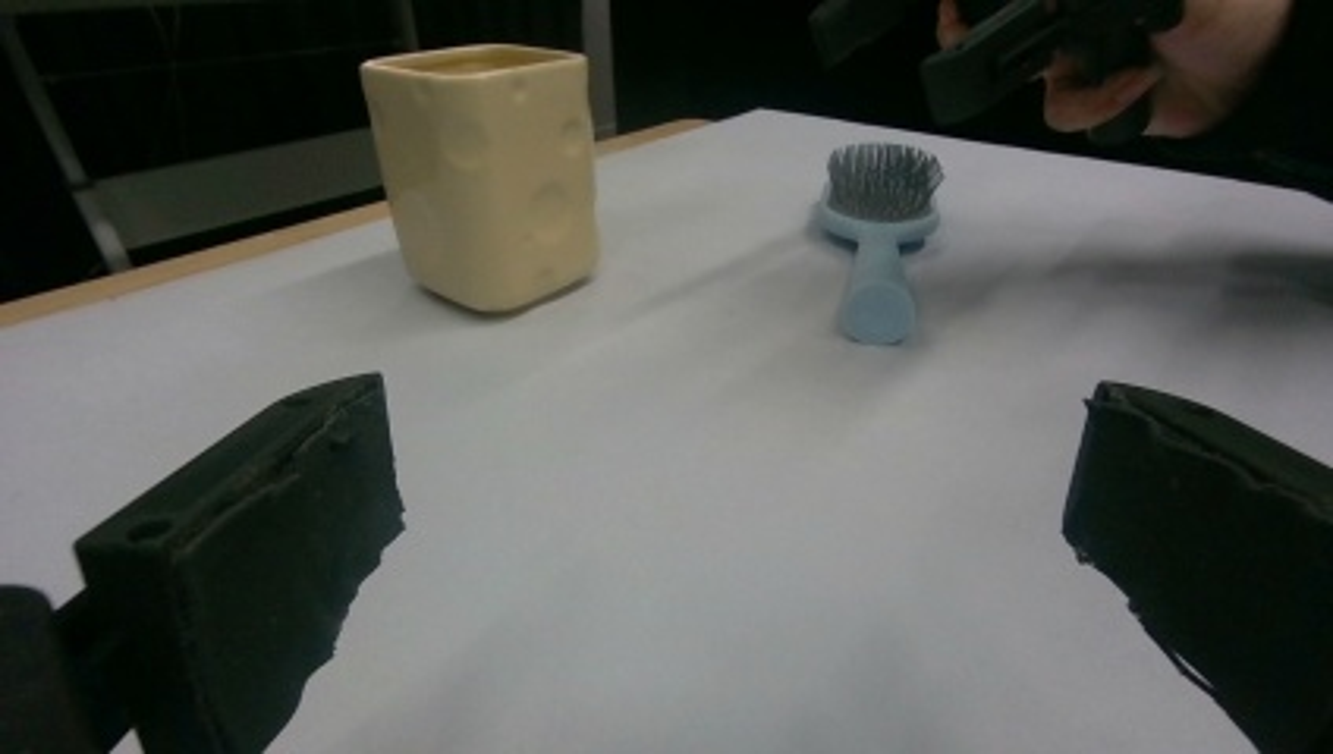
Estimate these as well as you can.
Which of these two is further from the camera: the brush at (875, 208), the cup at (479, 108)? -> The brush.
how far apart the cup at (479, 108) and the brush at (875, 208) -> Approximately 22.7 centimetres.
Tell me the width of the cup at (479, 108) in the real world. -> Approximately 9.6 centimetres.
